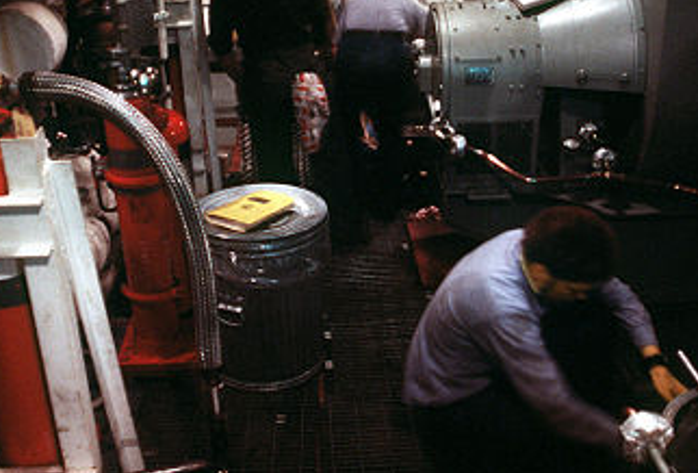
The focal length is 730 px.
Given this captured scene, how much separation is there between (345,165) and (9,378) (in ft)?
16.6

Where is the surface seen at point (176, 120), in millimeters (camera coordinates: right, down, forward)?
(-1010, -680, 4307)

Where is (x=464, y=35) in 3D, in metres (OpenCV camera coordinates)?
(0.78, -1.35, 4.97)

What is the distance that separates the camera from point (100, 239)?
4500mm

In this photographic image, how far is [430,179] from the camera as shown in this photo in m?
6.47

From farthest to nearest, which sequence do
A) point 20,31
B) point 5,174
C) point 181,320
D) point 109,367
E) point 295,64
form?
1. point 295,64
2. point 181,320
3. point 20,31
4. point 109,367
5. point 5,174

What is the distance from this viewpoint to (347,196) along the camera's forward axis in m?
6.66

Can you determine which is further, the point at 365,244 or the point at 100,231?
the point at 365,244

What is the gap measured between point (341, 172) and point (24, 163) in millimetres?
5010

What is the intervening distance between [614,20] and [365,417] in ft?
9.75

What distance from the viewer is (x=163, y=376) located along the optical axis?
4360 mm

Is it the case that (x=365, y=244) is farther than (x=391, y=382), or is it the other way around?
(x=365, y=244)

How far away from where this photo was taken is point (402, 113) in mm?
5939

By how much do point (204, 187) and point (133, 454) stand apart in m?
2.90

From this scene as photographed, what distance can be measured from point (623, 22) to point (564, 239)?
2.45 metres

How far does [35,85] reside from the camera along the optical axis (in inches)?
106

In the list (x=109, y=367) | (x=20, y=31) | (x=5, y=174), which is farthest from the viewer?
(x=20, y=31)

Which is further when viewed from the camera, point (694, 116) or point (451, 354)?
point (694, 116)

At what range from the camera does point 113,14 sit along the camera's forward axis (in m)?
4.54

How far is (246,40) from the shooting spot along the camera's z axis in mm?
5541

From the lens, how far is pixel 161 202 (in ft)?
13.5

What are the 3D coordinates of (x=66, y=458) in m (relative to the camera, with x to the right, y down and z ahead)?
(-1.06, 0.83, 2.73)

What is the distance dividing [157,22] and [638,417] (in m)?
3.84
